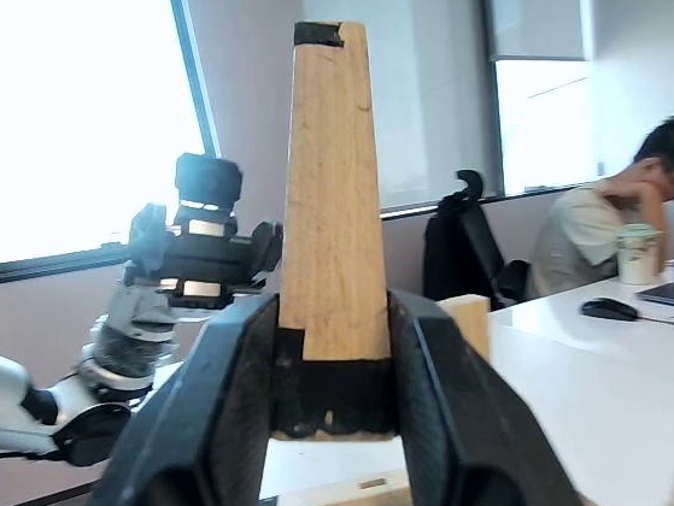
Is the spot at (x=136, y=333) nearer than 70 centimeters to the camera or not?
yes
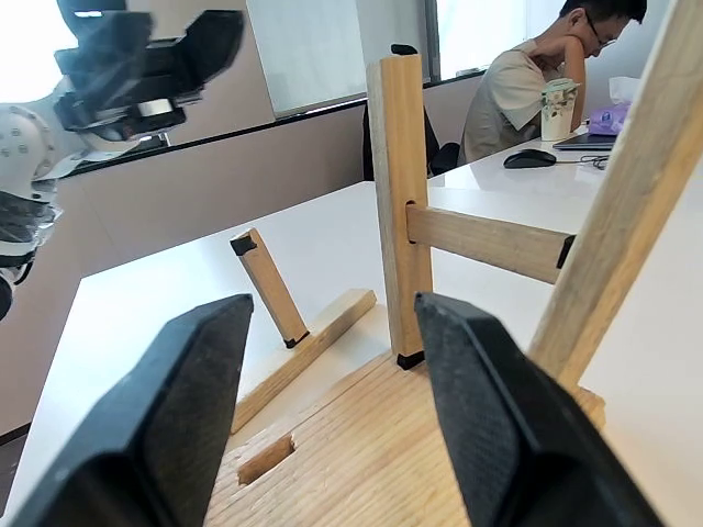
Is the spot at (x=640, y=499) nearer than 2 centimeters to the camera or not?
no
